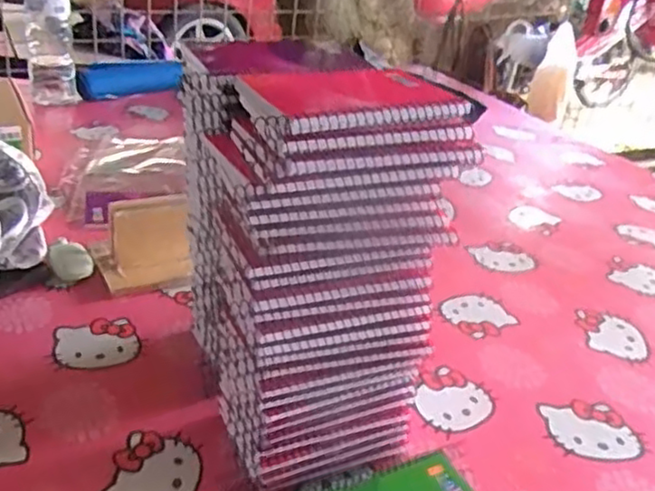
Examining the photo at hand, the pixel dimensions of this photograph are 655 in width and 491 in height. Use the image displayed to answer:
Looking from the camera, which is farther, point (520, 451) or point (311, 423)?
point (520, 451)

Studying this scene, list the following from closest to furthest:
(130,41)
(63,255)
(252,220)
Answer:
(252,220), (63,255), (130,41)

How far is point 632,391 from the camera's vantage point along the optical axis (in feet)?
2.260

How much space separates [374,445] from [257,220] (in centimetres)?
23.4

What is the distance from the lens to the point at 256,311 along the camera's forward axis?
43.9cm

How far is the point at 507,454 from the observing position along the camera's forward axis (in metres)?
0.586

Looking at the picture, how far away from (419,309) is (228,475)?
7.68 inches

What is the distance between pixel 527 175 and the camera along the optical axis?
3.801 ft

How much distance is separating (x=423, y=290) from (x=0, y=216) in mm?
475

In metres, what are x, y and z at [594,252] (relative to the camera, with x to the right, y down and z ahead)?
(0.347, 0.010, 0.933)

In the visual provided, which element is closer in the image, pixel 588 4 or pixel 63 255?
pixel 63 255

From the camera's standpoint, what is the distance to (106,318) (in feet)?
2.208

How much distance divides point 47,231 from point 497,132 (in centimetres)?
84.1

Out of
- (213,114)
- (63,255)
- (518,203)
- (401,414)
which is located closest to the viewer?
(213,114)

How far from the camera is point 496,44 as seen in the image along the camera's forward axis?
5.771 ft

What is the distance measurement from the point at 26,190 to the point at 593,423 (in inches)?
23.71

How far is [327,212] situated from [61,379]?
0.316m

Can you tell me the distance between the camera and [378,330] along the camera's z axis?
0.489 meters

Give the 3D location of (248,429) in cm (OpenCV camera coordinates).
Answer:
(-5.5, 12.9, 47.6)

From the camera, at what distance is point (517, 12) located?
1.839 metres

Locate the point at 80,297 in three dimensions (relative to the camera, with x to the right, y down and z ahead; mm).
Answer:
(-260, 54, 706)

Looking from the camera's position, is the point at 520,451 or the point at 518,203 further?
the point at 518,203

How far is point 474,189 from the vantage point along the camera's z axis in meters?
1.077
